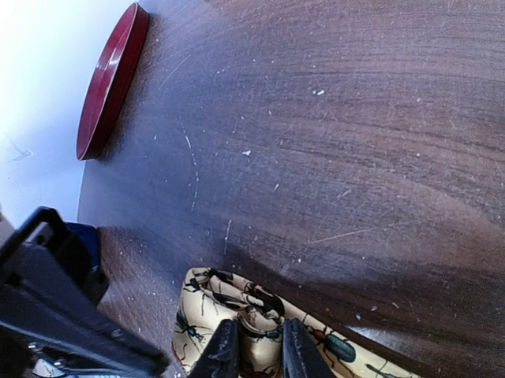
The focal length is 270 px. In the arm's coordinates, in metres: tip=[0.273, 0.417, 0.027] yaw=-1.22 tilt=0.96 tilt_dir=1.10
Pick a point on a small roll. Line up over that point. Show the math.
Small roll: at (205, 303)
Where the gripper would land: (260, 331)
Error right in the picture ≈ -0.018 m
Error up in the picture ≈ 0.010 m
Picture right, in the arm's axes = (cos(yaw), sin(yaw)) = (cos(-1.22), sin(-1.22)) = (0.344, -0.939)
Picture up, in the arm's axes = (-sin(yaw), cos(yaw)) = (0.939, 0.344)
Move = error right × picture right + error up × picture up = -0.018 × (0.344, -0.939) + 0.010 × (0.939, 0.344) = (0.003, 0.020) m
New position = tip + move = (0.273, 0.417) + (0.003, 0.020) = (0.276, 0.437) m
Distance to move = √(0.003² + 0.020²) = 0.02022 m
Lined up before moving (within 0.02 m)? 0.02022 ≥ 0.02, so no
